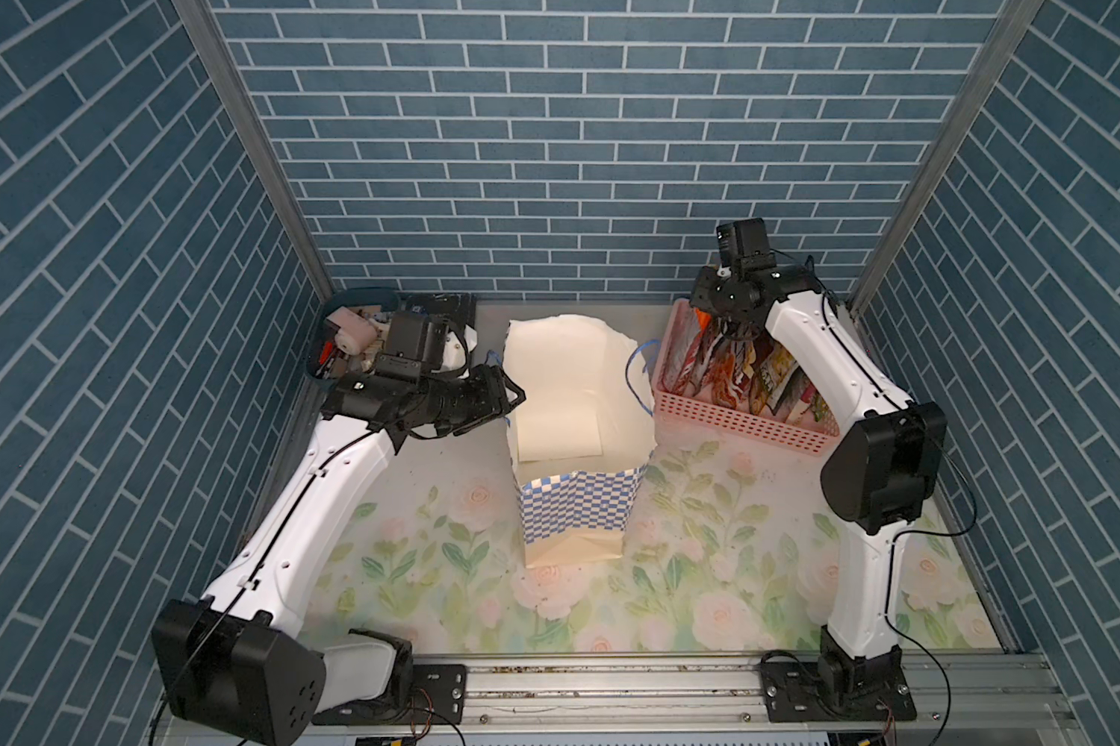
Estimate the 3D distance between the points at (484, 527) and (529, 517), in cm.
22.7
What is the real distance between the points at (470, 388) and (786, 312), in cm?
39.0
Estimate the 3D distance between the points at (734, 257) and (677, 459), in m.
0.416
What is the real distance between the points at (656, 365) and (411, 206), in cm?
56.9
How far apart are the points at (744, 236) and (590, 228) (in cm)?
45.3
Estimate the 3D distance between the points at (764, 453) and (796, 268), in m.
0.433
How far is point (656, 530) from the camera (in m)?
0.909
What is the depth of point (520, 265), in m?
1.199
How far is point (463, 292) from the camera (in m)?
1.234
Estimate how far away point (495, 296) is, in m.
1.263
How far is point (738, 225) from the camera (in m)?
0.725
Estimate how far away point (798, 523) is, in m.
0.918
